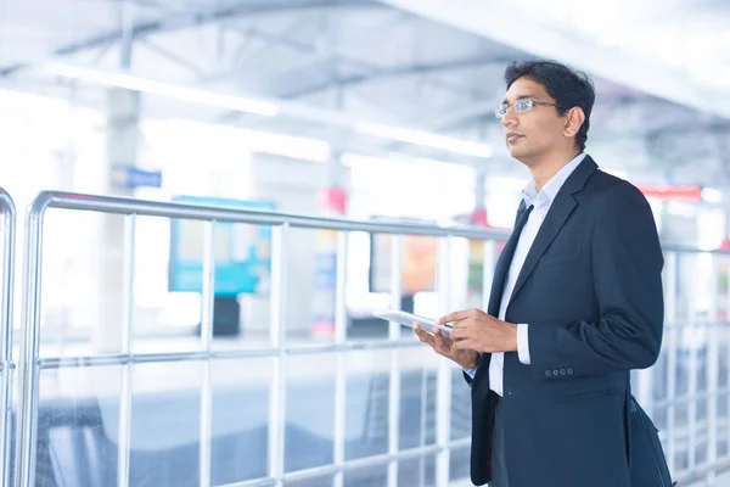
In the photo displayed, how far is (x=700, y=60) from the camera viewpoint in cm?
1313

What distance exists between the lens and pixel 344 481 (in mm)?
4934

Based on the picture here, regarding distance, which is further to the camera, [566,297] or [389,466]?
[389,466]

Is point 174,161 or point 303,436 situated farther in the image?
point 174,161

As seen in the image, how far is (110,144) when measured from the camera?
12.6 metres

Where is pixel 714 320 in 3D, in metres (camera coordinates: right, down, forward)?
(1.94, 0.43, 4.63)

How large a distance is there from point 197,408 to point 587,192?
6.62 m

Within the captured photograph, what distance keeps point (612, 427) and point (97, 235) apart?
11888 millimetres

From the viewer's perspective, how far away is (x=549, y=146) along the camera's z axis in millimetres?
1872

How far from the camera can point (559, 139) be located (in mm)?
1870

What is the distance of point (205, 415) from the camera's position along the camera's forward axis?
8.14 feet

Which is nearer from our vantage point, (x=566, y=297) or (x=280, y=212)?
(x=566, y=297)

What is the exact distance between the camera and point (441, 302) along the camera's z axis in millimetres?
3363

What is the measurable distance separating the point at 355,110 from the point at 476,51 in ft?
9.54

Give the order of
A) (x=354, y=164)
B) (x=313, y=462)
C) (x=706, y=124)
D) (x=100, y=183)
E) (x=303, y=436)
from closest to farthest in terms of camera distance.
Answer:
1. (x=313, y=462)
2. (x=303, y=436)
3. (x=100, y=183)
4. (x=354, y=164)
5. (x=706, y=124)

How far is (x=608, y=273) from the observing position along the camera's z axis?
1.67 m

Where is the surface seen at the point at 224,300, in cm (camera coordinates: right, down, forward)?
(-232, 93, 1375)

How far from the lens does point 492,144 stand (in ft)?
57.3

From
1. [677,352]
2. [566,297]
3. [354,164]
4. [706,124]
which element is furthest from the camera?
[706,124]

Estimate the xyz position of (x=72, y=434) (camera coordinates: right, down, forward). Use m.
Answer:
(-0.86, 0.56, 2.45)

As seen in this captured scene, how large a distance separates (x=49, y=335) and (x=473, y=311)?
1276 cm

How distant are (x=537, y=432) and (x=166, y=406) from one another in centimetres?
632

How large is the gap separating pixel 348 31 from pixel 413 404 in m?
8.80
